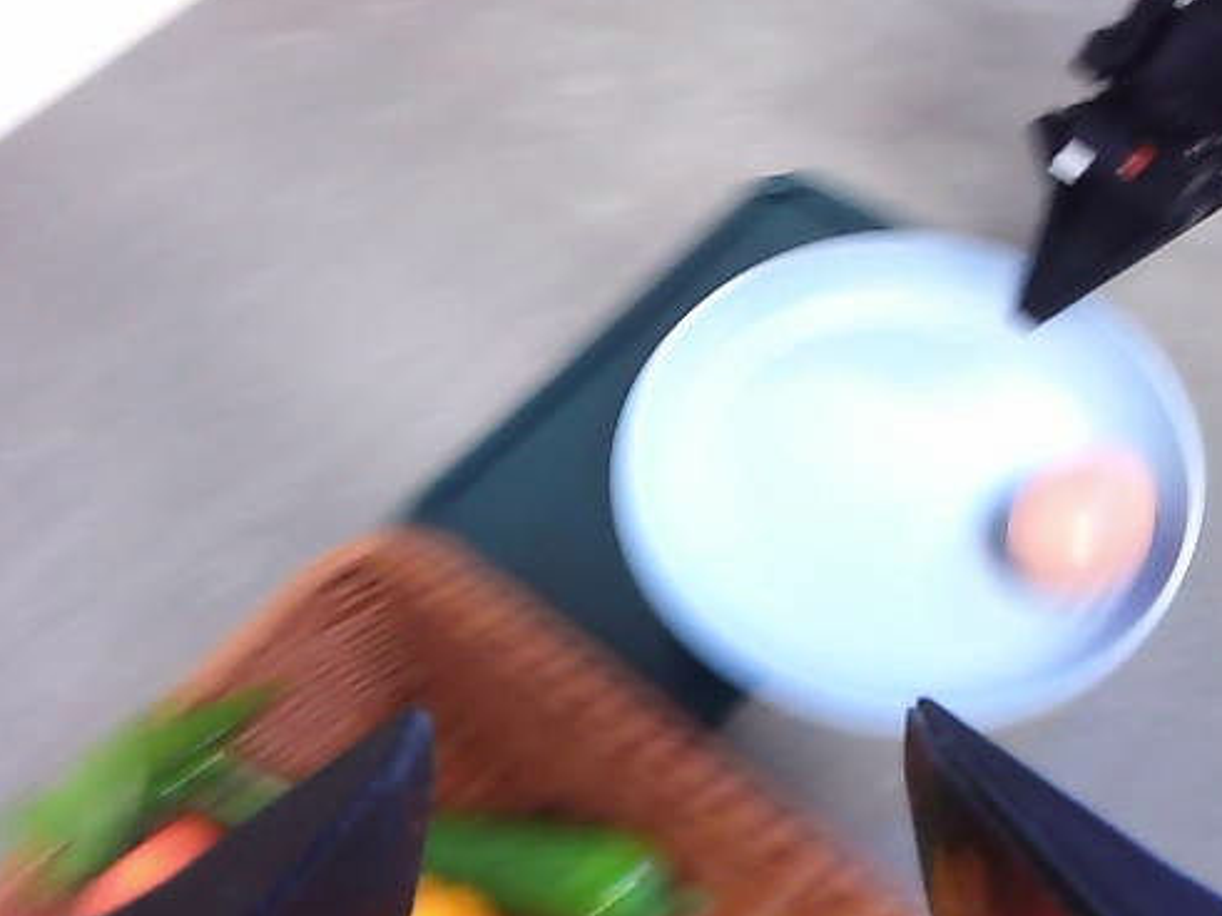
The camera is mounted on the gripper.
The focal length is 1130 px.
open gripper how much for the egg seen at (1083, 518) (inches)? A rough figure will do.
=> 2 inches
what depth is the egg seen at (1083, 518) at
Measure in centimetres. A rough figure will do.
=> Roughly 39 centimetres from the viewpoint.
